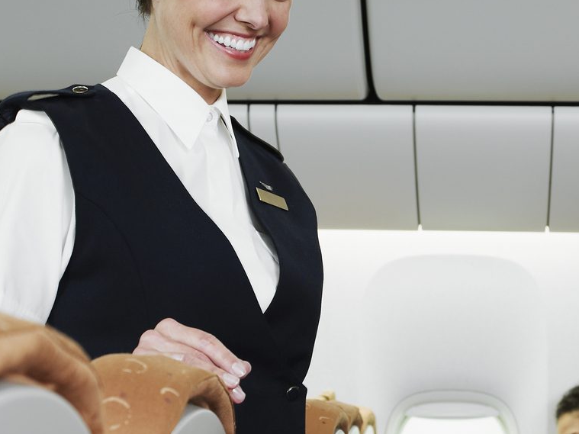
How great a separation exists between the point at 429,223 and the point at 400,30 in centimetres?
105

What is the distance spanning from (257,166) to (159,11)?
11.2 inches

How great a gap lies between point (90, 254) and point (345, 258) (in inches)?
143

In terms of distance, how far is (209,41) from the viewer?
170 cm

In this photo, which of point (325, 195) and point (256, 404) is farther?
point (325, 195)

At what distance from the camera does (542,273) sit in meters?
4.93

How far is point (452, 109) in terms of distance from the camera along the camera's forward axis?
13.0ft

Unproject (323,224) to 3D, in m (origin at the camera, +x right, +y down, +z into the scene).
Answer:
(0.14, 0.03, 4.52)

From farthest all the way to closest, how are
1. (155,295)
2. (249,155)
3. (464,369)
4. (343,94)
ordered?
(464,369), (343,94), (249,155), (155,295)

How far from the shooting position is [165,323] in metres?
1.33

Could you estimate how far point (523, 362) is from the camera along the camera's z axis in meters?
4.98

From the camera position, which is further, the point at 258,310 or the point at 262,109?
the point at 262,109

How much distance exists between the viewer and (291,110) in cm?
405

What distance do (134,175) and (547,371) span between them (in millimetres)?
3750

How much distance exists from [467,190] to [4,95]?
67.2 inches

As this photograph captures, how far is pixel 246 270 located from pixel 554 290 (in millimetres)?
3561

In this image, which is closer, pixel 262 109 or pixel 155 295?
pixel 155 295

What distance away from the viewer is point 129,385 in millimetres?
940

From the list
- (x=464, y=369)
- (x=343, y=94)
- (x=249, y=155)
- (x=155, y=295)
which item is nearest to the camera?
(x=155, y=295)

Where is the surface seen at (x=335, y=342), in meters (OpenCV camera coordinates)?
(0.21, 0.58, 5.10)

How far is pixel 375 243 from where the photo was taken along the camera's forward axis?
16.5 feet

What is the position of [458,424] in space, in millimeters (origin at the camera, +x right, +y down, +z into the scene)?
(819, 1012, 5279)

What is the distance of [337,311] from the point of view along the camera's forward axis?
508cm
